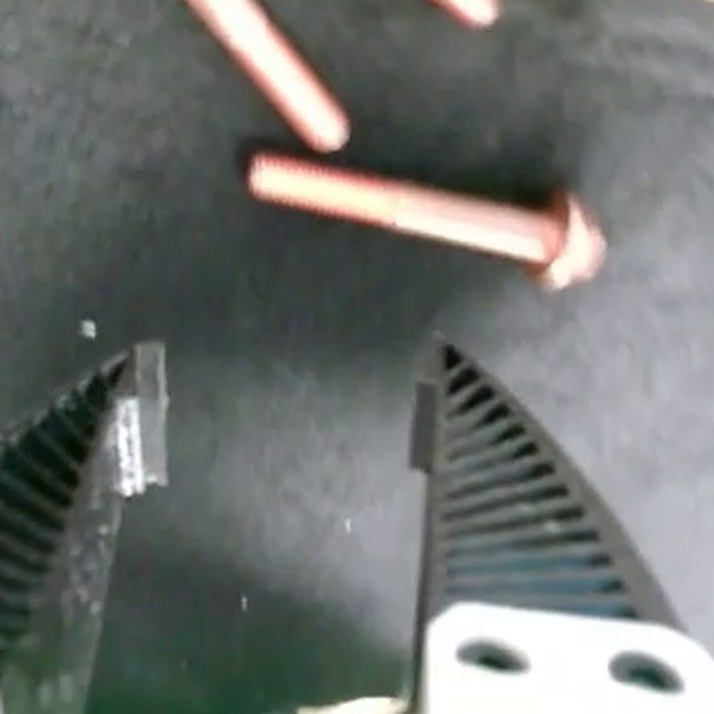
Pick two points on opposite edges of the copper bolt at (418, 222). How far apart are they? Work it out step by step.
Actual span ≈ 6.6 cm
Edge pixels: (278, 204), (603, 247)
Apparent span = √((603 - 278)² + (247 - 204)²) = 328 px
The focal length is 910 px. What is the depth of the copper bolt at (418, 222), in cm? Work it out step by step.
Distance = focal length × actual span / apparent span = 910 × 6.6 / 328 = 18.3 cm
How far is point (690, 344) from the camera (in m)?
0.193
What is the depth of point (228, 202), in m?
0.178
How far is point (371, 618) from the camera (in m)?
0.227
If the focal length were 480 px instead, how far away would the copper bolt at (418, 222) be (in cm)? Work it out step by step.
Distance = focal length × actual span / apparent span = 480 × 6.6 / 328 = 9.7 cm
